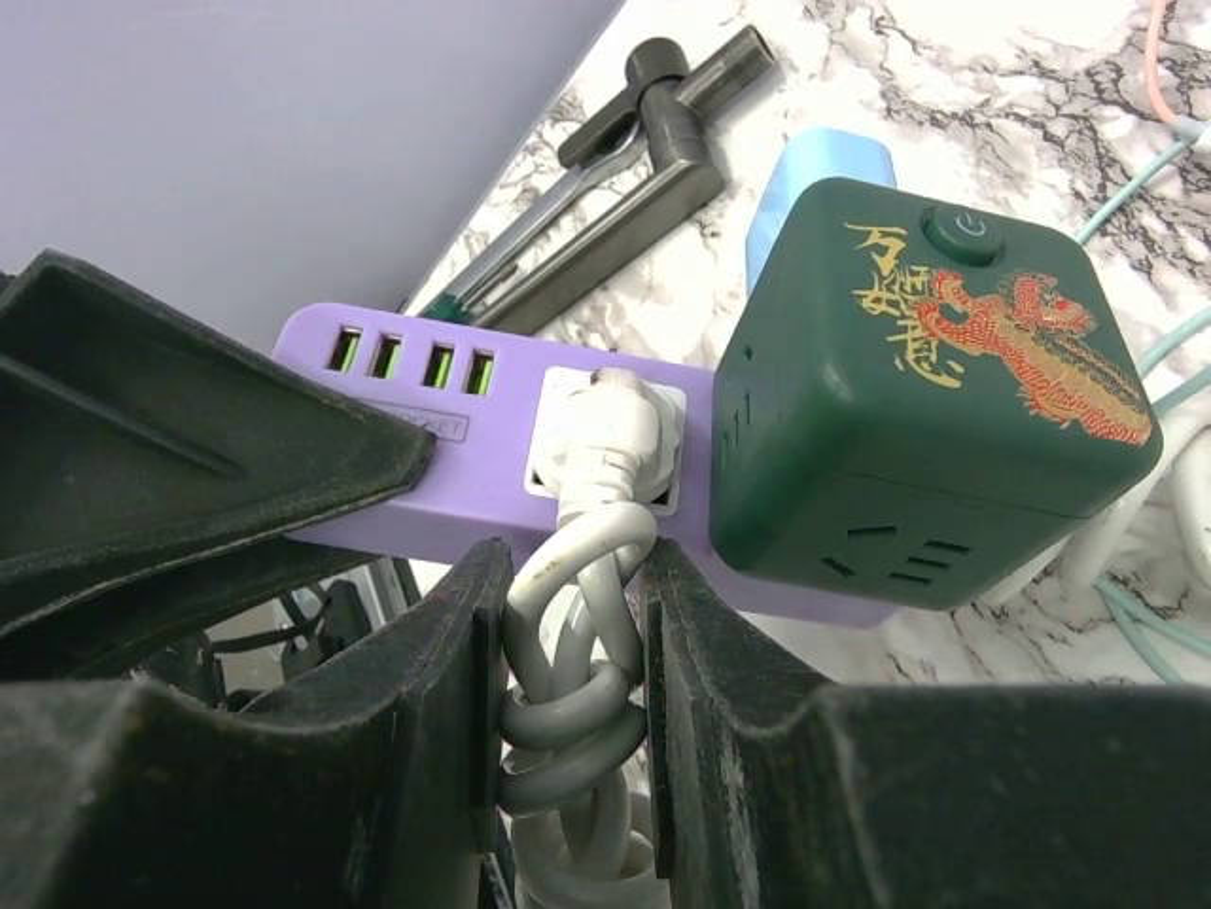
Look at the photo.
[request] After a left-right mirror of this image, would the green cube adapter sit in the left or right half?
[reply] Left
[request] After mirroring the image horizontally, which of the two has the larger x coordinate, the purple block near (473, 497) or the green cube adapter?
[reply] The purple block
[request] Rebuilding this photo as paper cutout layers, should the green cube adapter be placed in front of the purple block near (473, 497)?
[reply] Yes
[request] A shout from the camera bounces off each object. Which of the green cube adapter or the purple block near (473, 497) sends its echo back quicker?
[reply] The green cube adapter
